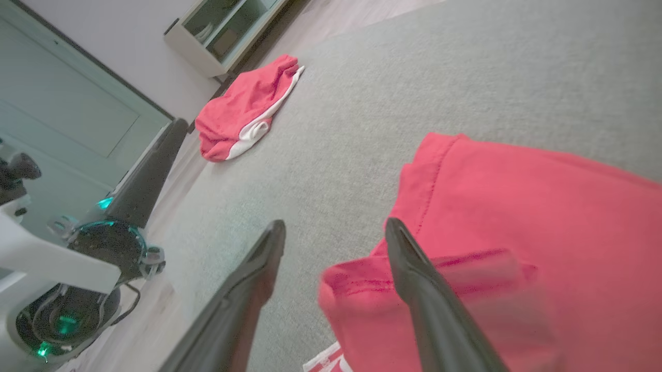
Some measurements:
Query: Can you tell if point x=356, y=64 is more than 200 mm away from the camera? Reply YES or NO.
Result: YES
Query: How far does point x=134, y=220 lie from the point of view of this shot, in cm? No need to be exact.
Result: approximately 19 cm
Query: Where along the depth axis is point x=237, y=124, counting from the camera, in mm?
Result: approximately 379 mm
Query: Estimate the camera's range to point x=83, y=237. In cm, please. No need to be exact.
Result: approximately 16 cm
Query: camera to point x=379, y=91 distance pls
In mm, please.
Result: approximately 260 mm
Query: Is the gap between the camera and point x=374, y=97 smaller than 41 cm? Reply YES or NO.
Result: YES
